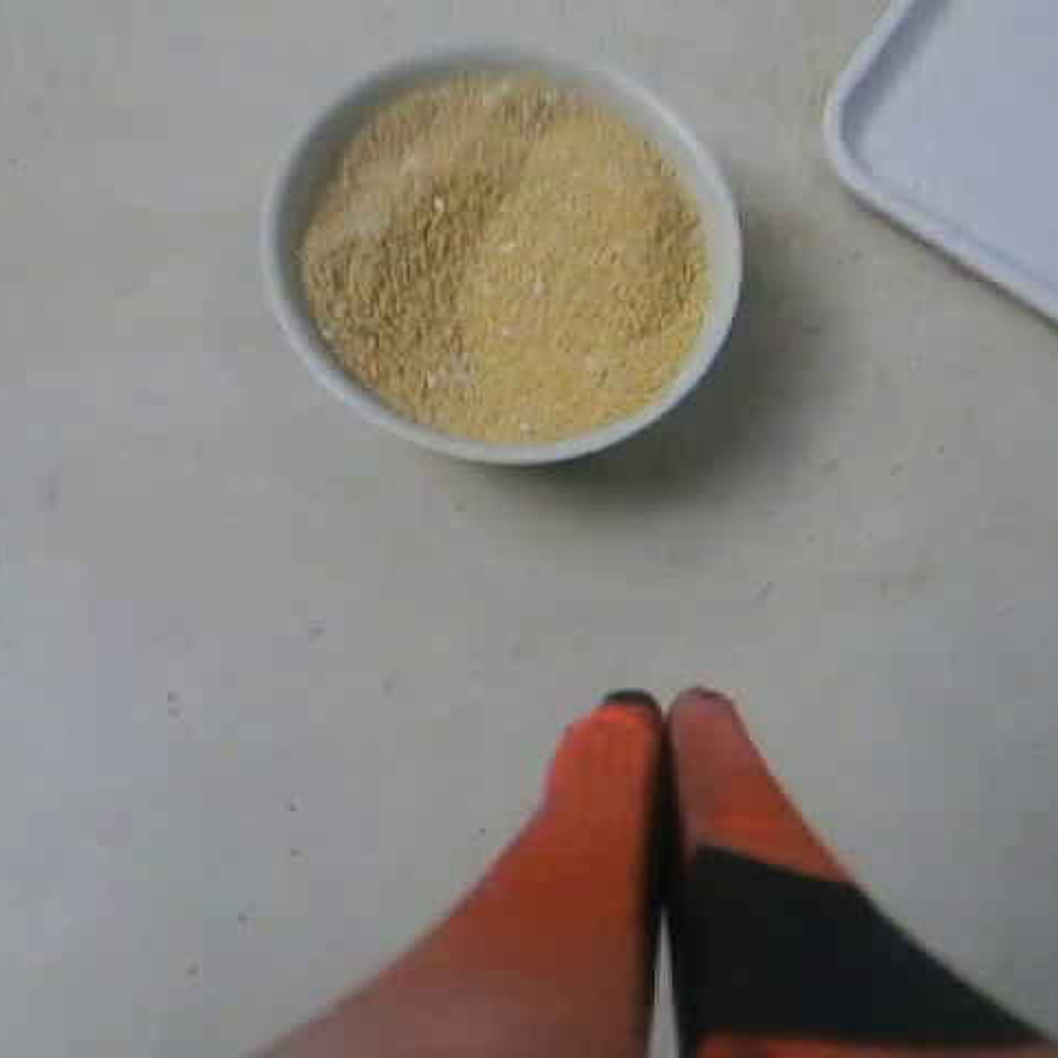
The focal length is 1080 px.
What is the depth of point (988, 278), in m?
0.38
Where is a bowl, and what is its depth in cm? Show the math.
Position in the image: (316, 153)
Edges: (343, 93), (664, 414)
Apparent span = √((664 − 343)² + (414 − 93)²) = 454 px
True span ≈ 12.6 cm
Depth = focal length × true span ÷ apparent span = 1080 × 12.6 ÷ 454 = 30.0 cm
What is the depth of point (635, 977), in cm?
6.7
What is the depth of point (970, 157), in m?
0.39
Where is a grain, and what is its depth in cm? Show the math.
Position in the image: (501, 254)
Edges: (332, 176), (687, 354)
Apparent span = √((687 − 332)² + (354 − 176)²) = 397 px
True span ≈ 10.9 cm
Depth = focal length × true span ÷ apparent span = 1080 × 10.9 ÷ 397 = 29.7 cm
